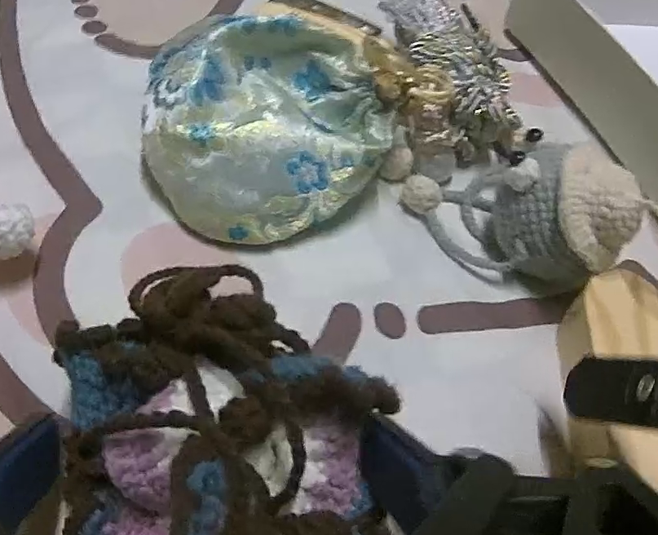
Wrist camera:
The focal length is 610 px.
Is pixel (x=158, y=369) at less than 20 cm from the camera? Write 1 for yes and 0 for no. 1
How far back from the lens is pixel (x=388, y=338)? Around 20.3 cm
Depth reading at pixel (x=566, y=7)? Around 27.1 cm
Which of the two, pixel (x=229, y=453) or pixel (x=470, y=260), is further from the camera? Pixel (x=470, y=260)
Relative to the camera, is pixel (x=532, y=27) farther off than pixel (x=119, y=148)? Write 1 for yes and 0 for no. 1
